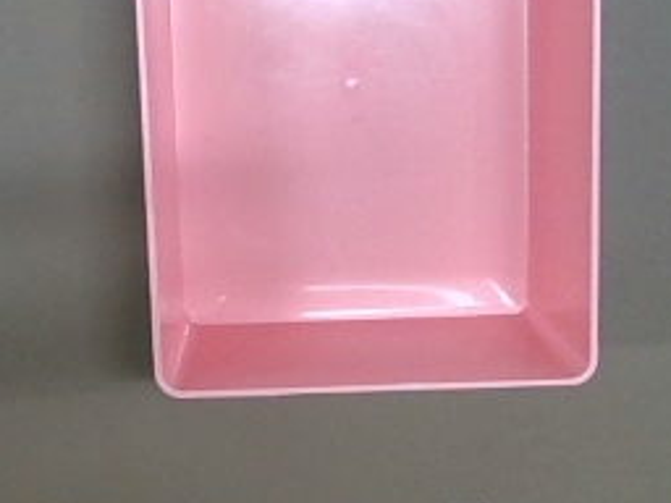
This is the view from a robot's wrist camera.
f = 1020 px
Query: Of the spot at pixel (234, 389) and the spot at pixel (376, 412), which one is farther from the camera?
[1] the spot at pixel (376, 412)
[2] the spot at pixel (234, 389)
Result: 1
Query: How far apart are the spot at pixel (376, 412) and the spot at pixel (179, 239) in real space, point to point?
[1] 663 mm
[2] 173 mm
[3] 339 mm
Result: 2
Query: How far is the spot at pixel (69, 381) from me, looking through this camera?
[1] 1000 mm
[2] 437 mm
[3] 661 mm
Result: 3
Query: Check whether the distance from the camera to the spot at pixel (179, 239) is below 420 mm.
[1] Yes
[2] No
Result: 2
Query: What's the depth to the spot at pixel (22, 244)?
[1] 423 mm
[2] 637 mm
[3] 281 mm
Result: 2
